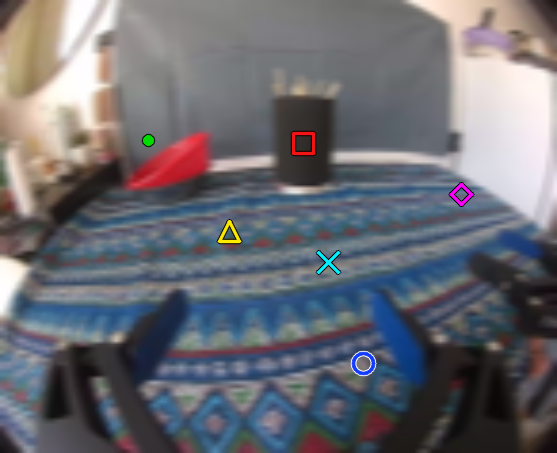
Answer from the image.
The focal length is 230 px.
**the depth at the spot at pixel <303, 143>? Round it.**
34 cm.

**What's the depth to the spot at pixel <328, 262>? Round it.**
22 cm.

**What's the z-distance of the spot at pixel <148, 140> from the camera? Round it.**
52 cm.

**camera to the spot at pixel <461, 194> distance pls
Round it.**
39 cm.

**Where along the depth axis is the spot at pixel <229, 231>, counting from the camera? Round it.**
27 cm.

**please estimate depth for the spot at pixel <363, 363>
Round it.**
13 cm.

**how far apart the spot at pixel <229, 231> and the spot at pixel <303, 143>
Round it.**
18 cm.

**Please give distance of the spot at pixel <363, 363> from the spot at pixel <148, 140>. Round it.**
67 cm.

